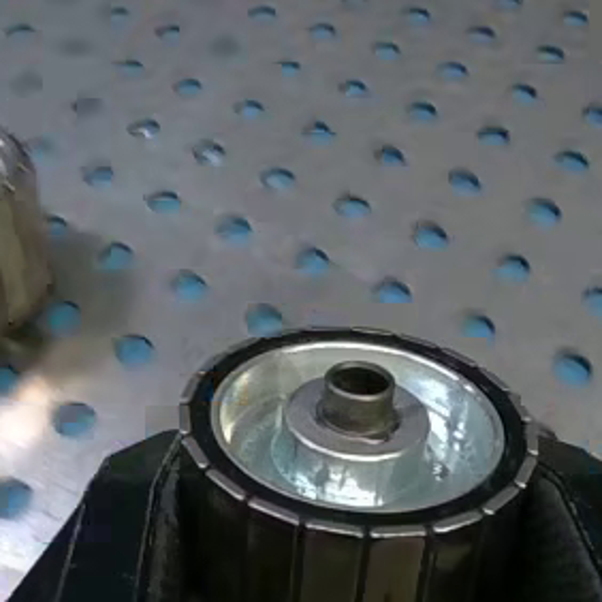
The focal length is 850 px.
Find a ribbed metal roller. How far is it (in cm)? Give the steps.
Location: (359, 462)
Endpoints: (186, 511), (515, 511)
Size in the image = 515 − 186 = 329 px
Physical size ≈ 3.2 cm
Depth = focal length × physical size / size in the image = 850 × 3.2 / 329 = 8.3 cm
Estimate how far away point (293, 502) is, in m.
0.079
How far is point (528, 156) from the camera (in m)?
0.156
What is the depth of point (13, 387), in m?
0.128
